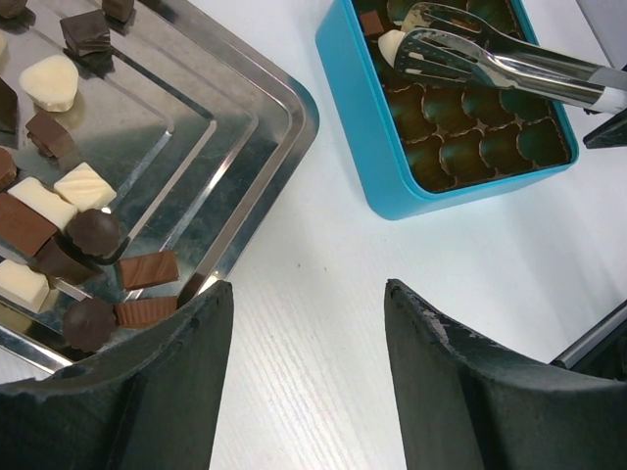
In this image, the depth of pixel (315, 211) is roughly 32 cm.
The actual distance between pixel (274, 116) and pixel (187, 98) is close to 7 cm.
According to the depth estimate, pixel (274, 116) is 33 cm from the camera.
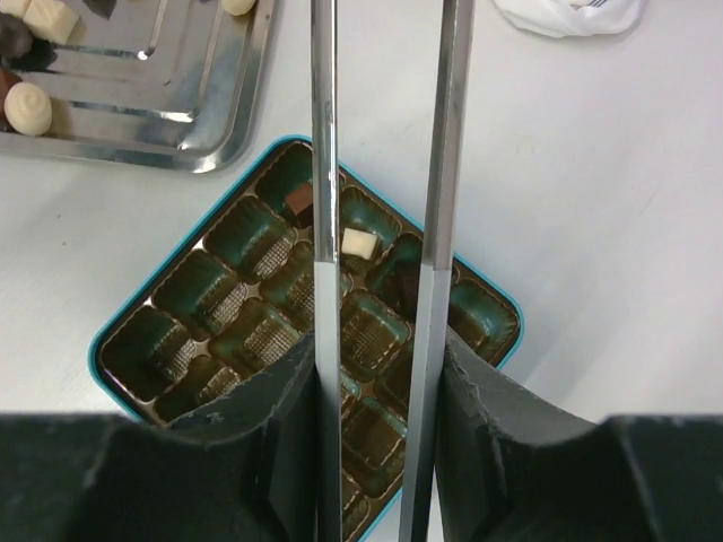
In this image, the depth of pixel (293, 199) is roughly 30 cm.
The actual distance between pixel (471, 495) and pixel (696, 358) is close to 32 cm.
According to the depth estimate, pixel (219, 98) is 36 cm from the camera.
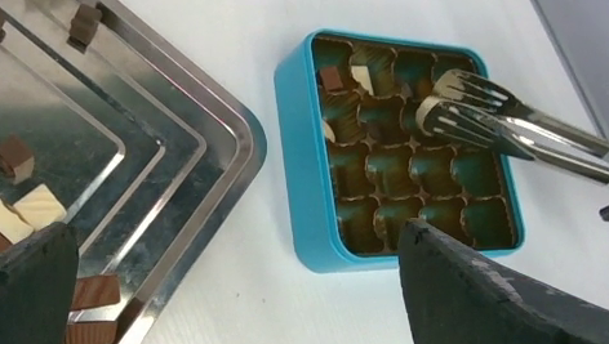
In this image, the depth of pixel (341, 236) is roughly 41 cm.
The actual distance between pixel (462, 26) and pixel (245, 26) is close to 25 cm.
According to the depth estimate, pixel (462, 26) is 61 cm from the camera.
